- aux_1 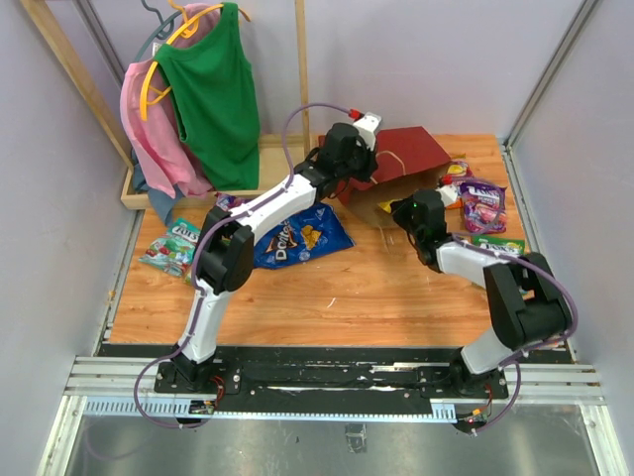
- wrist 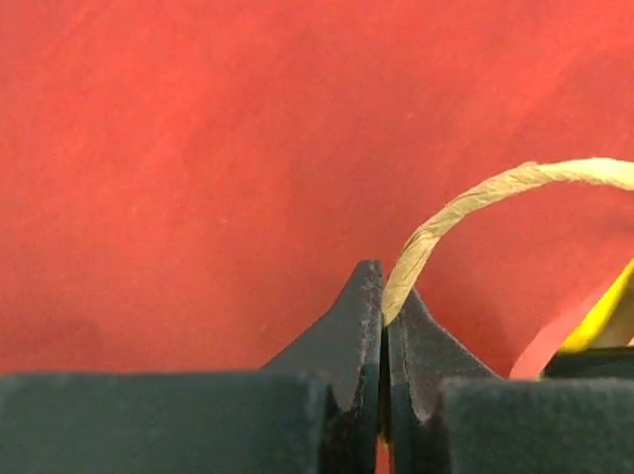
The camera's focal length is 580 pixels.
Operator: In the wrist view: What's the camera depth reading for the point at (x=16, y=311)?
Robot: The z-distance from the camera to the point at (x=16, y=311) is 20.3cm.
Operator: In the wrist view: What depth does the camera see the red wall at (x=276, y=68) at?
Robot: The red wall at (x=276, y=68) sits 21.9cm from the camera.
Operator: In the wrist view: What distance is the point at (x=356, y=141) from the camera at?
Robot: The estimated depth of the point at (x=356, y=141) from the camera is 19.6cm.
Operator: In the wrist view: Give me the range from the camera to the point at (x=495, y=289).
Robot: The point at (x=495, y=289) lies at roughly 15.6cm from the camera.
